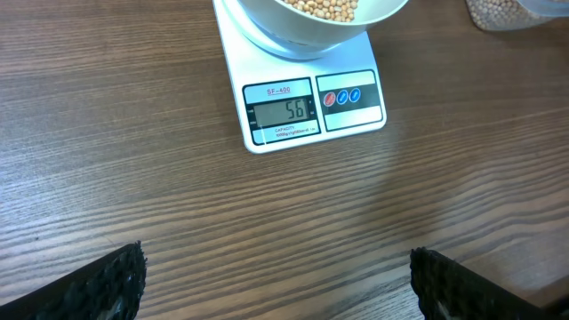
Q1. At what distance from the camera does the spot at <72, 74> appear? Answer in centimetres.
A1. 24.3 cm.

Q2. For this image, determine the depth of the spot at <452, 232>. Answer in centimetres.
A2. 31.9 cm.

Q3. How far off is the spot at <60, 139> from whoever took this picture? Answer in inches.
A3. 9.2 in.

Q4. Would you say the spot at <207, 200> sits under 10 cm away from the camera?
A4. No.

